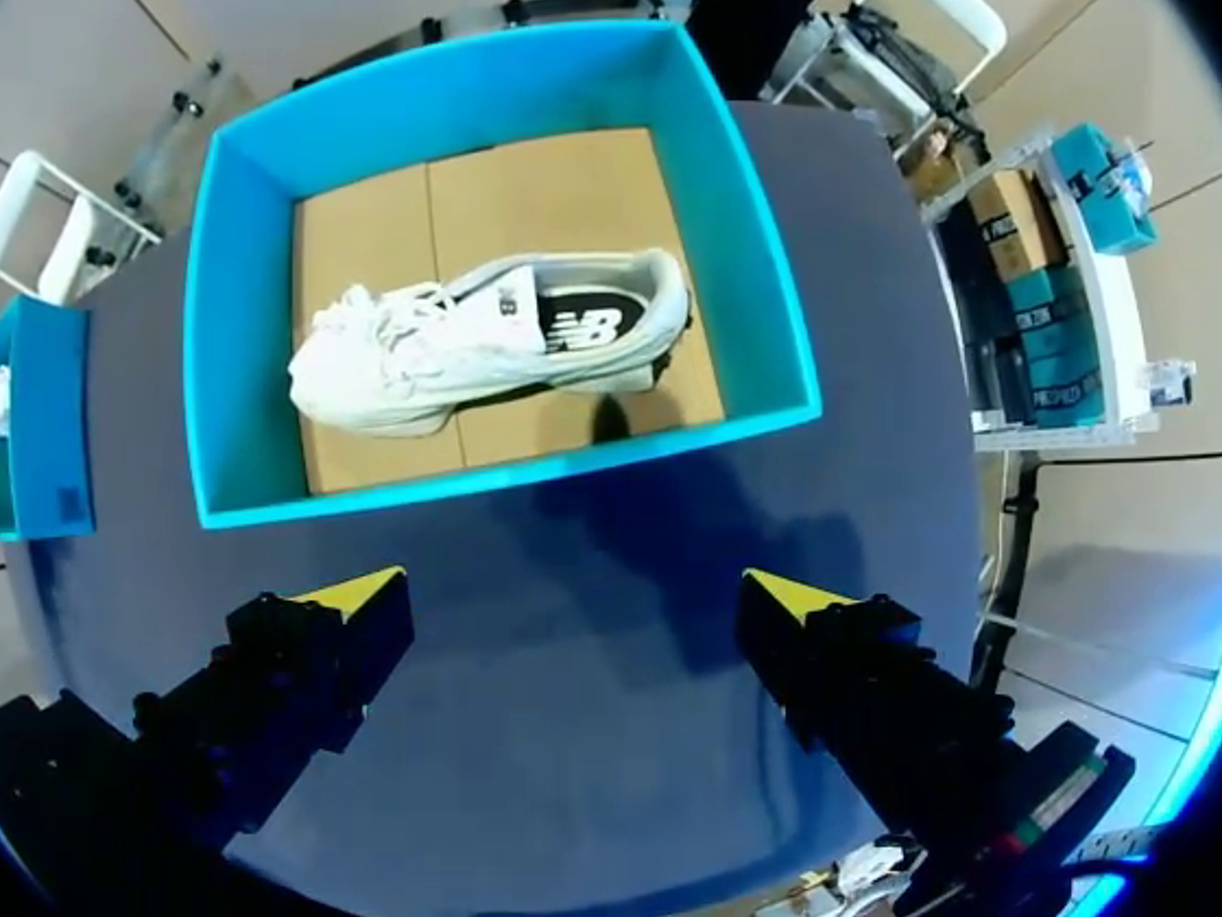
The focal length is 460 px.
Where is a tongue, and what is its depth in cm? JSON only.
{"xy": [498, 315], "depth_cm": 25.0}
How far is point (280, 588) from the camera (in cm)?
33.8
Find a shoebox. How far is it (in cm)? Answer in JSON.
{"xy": [437, 103], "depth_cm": 29.4}
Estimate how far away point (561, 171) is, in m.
0.371
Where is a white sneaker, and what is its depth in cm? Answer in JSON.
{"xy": [387, 363], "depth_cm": 27.0}
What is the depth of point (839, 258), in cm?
38.0
